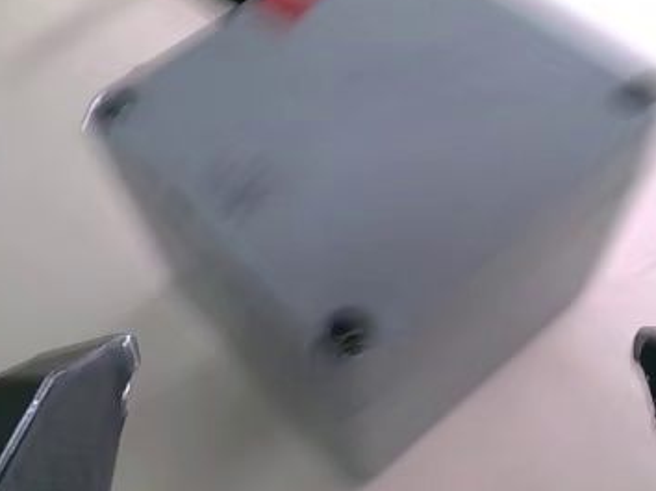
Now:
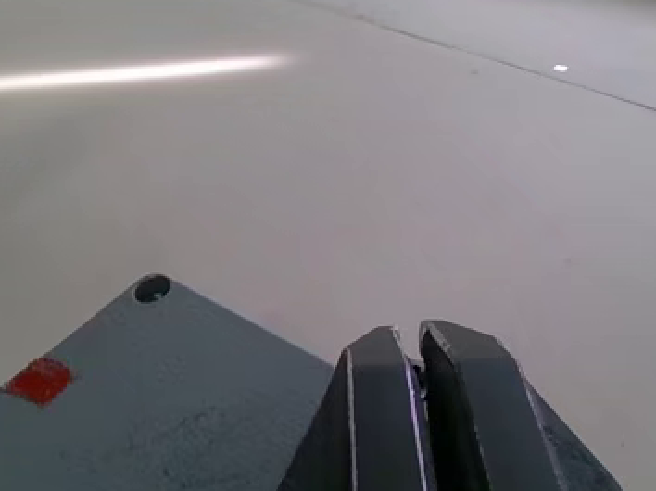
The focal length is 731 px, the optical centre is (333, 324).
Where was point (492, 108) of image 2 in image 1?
out of view
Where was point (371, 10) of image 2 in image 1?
out of view
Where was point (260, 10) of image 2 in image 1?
out of view
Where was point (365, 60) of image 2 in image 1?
out of view
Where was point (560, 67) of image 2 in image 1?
out of view
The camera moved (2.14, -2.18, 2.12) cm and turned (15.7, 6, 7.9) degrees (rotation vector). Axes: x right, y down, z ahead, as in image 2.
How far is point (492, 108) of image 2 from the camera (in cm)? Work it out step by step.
In image 1: out of view, so can't triangulate
Estimated depth ≈ 28.5 cm
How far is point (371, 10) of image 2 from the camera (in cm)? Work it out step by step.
In image 1: out of view, so can't triangulate
Estimated depth ≈ 36.3 cm
